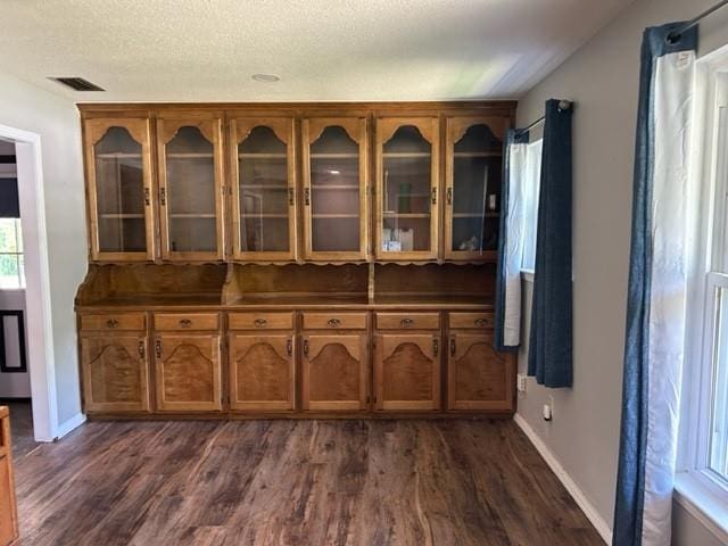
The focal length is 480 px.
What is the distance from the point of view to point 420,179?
3664 mm

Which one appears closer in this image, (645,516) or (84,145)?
(645,516)

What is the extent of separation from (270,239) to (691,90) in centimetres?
277

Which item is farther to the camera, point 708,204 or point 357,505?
point 357,505

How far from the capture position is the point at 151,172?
3617 mm

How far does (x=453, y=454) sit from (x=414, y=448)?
0.25m

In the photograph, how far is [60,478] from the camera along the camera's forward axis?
2820 mm

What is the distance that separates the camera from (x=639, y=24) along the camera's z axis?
194cm

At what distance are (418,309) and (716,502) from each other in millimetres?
2115

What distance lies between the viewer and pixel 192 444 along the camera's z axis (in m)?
3.24

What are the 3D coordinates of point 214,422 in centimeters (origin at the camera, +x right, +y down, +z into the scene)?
(-112, 112, 361)

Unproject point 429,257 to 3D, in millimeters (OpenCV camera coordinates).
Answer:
(494, -116, 3650)

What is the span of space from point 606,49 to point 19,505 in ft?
12.1

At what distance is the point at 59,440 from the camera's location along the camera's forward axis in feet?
10.9

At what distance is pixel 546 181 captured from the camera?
102 inches

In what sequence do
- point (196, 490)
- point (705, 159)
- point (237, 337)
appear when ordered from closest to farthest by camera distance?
point (705, 159) < point (196, 490) < point (237, 337)

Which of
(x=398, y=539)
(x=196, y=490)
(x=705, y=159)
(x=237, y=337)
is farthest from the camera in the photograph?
(x=237, y=337)

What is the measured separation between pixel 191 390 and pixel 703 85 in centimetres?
346

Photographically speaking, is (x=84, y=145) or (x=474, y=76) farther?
(x=84, y=145)

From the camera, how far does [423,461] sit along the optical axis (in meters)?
2.98

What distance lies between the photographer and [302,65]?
2.71 metres

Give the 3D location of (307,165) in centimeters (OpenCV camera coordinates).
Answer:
(-42, -81, 363)

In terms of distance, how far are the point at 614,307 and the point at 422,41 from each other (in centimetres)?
155
